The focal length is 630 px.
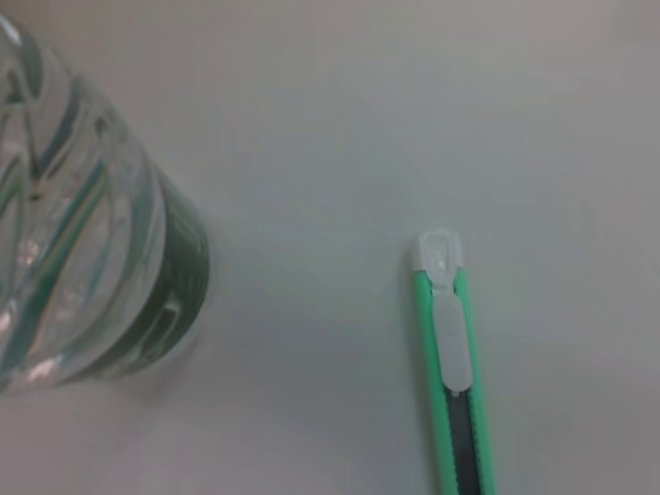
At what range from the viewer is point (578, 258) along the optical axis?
0.220 metres

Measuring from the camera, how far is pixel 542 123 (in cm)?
22.7

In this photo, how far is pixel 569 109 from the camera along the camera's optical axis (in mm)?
228

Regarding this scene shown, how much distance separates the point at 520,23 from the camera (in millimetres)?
234

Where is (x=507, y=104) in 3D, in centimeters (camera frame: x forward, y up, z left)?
(22.9, 5.3, -6.7)

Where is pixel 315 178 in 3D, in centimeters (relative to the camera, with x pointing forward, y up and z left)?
(22.5, 2.6, 0.3)

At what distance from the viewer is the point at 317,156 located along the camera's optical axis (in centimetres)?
22.6

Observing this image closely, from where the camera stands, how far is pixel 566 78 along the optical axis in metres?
0.230

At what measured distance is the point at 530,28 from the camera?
0.233 meters

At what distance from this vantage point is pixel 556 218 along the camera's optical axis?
222 mm

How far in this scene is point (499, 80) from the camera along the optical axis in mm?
230
